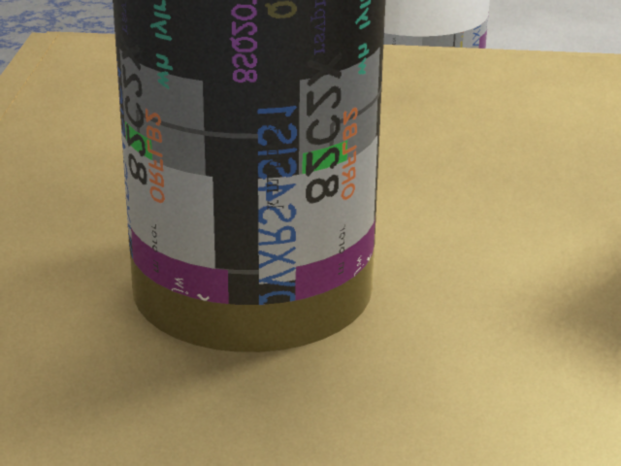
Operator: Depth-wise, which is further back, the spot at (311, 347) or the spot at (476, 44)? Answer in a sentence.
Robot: The spot at (476, 44) is deeper.
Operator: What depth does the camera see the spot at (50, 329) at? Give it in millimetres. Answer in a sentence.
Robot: That's 345 millimeters.
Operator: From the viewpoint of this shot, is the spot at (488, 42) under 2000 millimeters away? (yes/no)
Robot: yes
